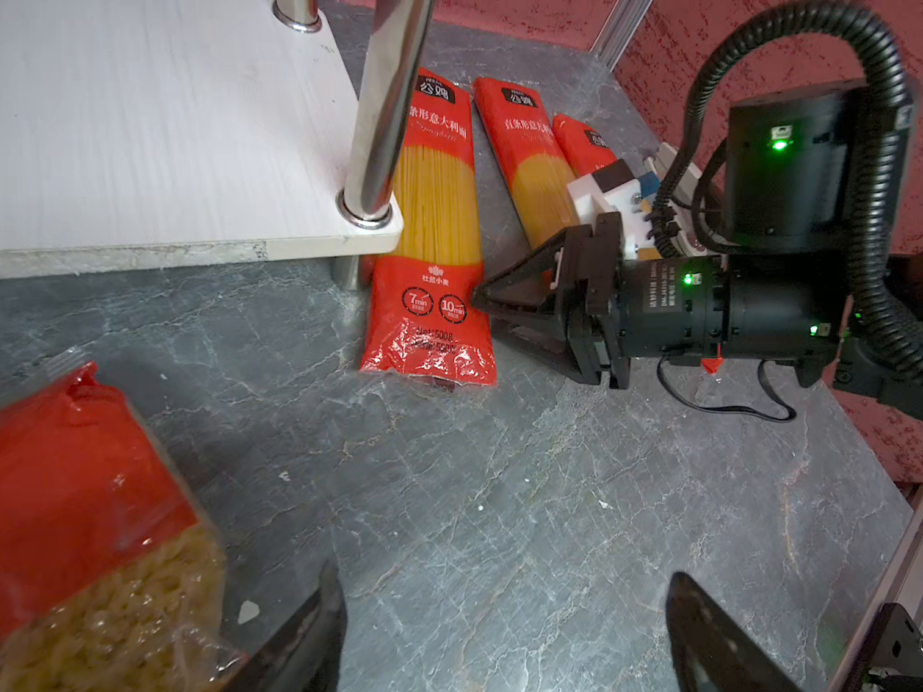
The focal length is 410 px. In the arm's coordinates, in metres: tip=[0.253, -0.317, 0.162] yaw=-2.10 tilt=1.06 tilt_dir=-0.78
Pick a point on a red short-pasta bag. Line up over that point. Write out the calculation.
Red short-pasta bag: pixel (39, 474)
Where the gripper would land: (383, 619)
Gap right in the picture ≈ -0.132 m
Gap up in the picture ≈ 0.039 m
Picture right, in the arm's axes = (cos(yaw), sin(yaw)) = (cos(-2.10), sin(-2.10)) = (-0.505, -0.863)
Picture up, in the arm's axes = (-sin(yaw), cos(yaw)) = (0.863, -0.505)
Move = gap right × picture right + gap up × picture up = -0.132 × (-0.505, -0.863) + 0.039 × (0.863, -0.505) = (0.100, 0.094) m
New position = tip + move = (0.253, -0.317) + (0.100, 0.094) = (0.353, -0.223) m
Length of the move = √(0.100² + 0.094²) = 0.137 m
Lined up before the move (within 0.02 m)? 0.137 ≥ 0.02, so no
